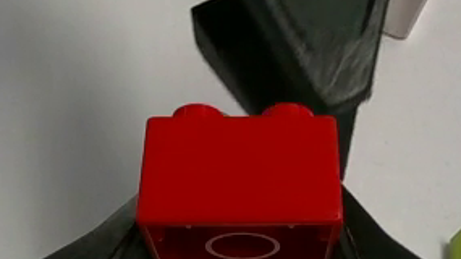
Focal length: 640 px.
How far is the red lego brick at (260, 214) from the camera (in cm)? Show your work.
Physical size ≈ 3.2 cm
Edge pixels: (138, 214), (342, 214)
Size in pixels = 342 - 138 = 204 px
Depth = focal length * physical size / size in pixels = 640 * 3.2 / 204 = 10.0 cm
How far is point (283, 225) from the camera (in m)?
0.100
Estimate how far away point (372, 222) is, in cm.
11.5
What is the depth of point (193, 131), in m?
0.104
